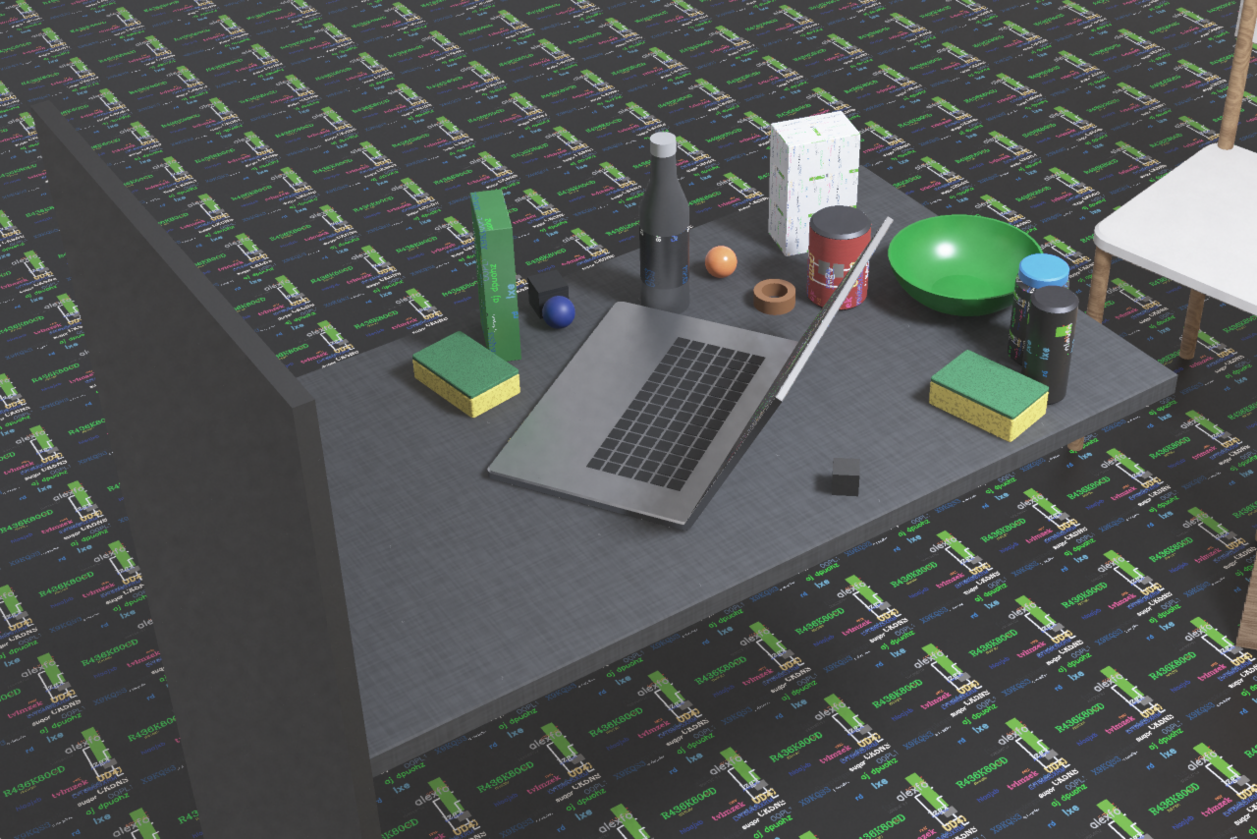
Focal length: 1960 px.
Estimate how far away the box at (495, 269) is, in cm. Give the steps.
True span ≈ 19.9 cm
Opposite edges: (489, 191), (503, 358)
Span in pixels = √((503 - 489)² + (358 - 191)²) = 168 px
Distance from the camera = focal length · true span / span in pixels = 1960 · 19.9 / 168 = 232.2 cm
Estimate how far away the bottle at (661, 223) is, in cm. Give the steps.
True span ≈ 5.8 cm
Opposite edges: (639, 223), (688, 223)
Span in pixels = 688 - 639 = 49 px
Distance from the camera = focal length · true span / span in pixels = 1960 · 5.8 / 49 = 232.0 cm
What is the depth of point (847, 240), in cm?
232.8
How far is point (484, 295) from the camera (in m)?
2.270
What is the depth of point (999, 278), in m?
2.430
